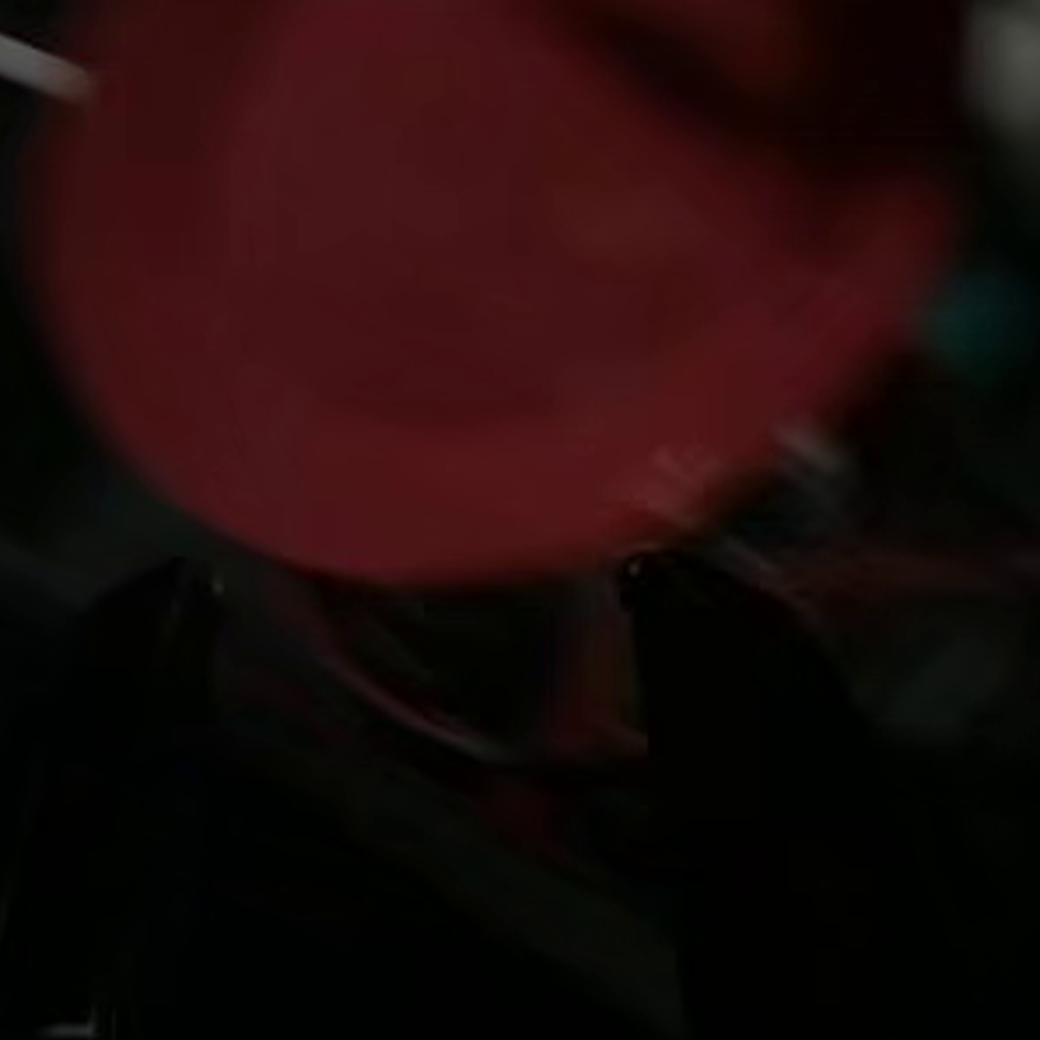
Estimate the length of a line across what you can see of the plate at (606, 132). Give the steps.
Physical size ≈ 19.9 cm
Edge pixels: (41, 147), (962, 124)
Size in pixels = sqrt((962 - 41)^2 + (147 - 124)^2) = 921 px
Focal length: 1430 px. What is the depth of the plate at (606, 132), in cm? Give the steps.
Depth = focal length * physical size / size in pixels = 1430 * 19.9 / 921 = 30.9 cm
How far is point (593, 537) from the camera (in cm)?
35.7
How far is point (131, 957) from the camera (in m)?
0.073
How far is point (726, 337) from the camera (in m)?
0.351
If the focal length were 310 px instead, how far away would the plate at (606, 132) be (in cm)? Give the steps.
Depth = focal length * physical size / size in pixels = 310 * 19.9 / 921 = 6.7 cm
